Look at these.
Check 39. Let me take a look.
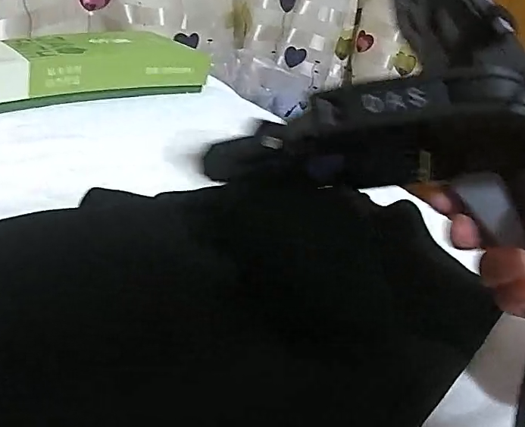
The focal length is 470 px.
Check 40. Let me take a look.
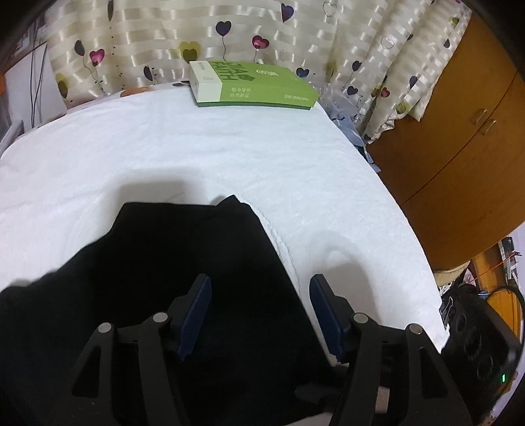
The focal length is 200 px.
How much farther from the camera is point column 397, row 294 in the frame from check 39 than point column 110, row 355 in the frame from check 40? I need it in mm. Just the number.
192
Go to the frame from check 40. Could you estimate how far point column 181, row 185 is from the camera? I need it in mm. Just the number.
202
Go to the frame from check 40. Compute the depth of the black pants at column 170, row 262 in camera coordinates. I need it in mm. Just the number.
151
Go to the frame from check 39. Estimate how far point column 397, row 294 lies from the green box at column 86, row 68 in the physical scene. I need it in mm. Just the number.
344
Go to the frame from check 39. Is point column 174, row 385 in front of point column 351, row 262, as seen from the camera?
Yes
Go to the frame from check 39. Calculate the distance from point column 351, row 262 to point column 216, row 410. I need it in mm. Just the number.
113
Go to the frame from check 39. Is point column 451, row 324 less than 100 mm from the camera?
No
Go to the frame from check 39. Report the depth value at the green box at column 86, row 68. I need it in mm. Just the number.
408
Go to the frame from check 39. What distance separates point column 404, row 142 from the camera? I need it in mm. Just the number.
158
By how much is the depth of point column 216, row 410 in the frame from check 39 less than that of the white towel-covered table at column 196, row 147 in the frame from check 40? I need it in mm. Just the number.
81
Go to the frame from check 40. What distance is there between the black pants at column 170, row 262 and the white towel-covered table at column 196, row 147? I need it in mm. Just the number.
153
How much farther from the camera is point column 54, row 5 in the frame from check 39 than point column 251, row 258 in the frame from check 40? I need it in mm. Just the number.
396
